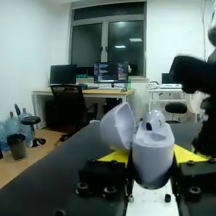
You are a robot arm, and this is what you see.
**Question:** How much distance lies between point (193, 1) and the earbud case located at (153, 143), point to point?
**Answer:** 3.22m

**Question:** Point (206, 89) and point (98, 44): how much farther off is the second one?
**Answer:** 2.86m

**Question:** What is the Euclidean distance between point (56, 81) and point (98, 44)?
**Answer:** 1.10m

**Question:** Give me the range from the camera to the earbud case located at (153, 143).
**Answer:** 0.09m

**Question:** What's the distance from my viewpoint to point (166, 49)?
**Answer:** 2.53m

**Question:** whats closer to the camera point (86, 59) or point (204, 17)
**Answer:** point (204, 17)

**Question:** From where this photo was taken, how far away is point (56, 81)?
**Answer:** 2.82m

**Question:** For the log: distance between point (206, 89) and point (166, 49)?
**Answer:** 2.70m

